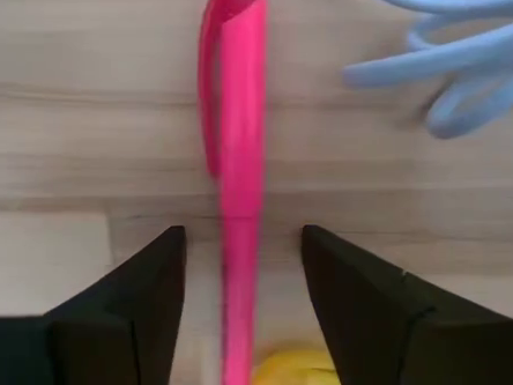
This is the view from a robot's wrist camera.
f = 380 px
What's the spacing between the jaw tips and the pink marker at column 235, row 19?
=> 0.061 meters
